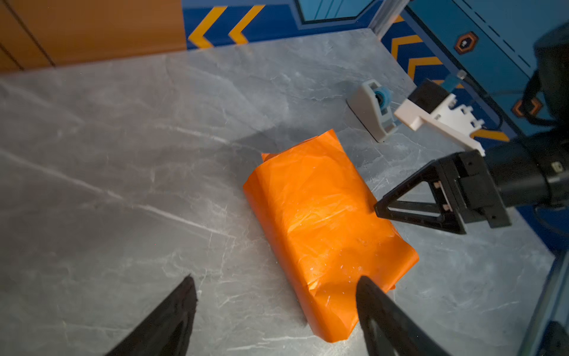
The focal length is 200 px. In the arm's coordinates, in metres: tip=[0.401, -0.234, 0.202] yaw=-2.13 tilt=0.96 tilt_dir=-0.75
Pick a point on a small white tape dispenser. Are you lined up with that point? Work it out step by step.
Small white tape dispenser: pixel (374, 108)
Where the gripper would land, going straight down: (240, 284)
Gap right in the picture ≈ 0.238 m
Gap up in the picture ≈ 0.294 m
Picture right, in the arm's axes = (cos(yaw), sin(yaw)) = (cos(-2.13), sin(-2.13)) = (-0.531, -0.848)
Picture up, in the arm's axes = (-sin(yaw), cos(yaw)) = (0.848, -0.531)
Move = gap right · picture right + gap up · picture up = 0.238 · (-0.531, -0.848) + 0.294 · (0.848, -0.531) = (0.123, -0.358) m
Target = tip + move = (0.401, -0.234) + (0.123, -0.358) = (0.524, -0.592) m
Length of the move = √(0.123² + (-0.358)²) = 0.379 m
Lined up (within 0.02 m)? 0.379 ≥ 0.02, so no
